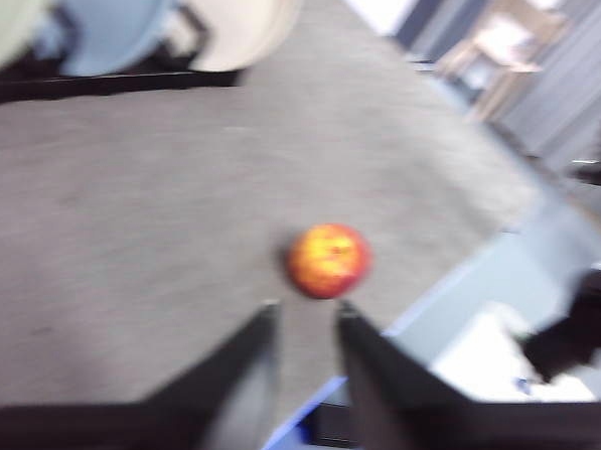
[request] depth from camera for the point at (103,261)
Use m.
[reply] 0.368
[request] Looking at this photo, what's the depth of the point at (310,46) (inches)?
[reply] 31.2
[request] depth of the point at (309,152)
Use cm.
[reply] 60.2
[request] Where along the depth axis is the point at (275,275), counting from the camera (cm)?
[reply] 44.8
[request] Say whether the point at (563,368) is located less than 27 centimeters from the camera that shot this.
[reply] No.
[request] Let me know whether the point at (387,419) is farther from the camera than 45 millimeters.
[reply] Yes.
